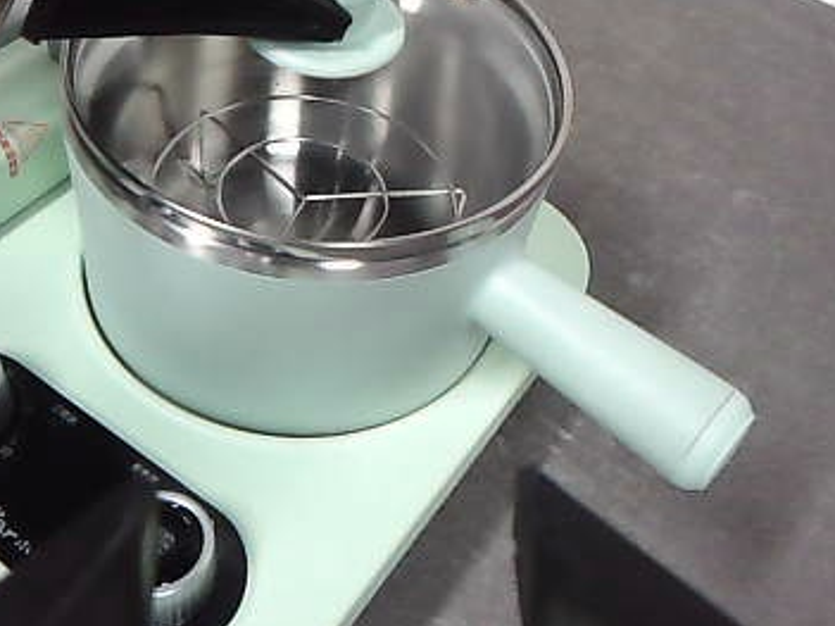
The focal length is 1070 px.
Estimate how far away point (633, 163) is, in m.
0.528
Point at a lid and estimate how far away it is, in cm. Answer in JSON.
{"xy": [262, 165], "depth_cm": 37.3}
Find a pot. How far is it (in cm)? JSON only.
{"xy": [305, 260], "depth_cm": 28.4}
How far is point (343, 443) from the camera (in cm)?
34.4
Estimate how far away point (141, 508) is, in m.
0.112
